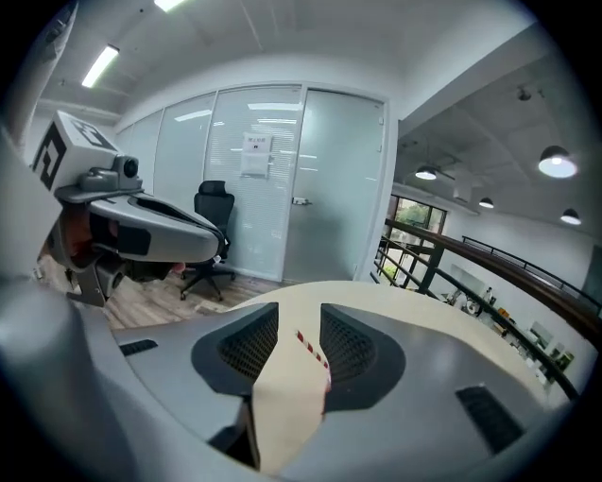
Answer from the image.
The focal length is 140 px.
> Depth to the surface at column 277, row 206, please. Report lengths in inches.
Somewhere near 59.2 inches.
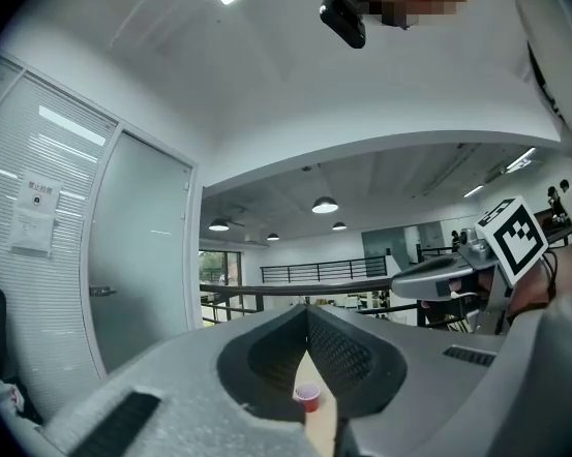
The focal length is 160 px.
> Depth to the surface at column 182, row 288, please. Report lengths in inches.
Somewhere near 54.9 inches.
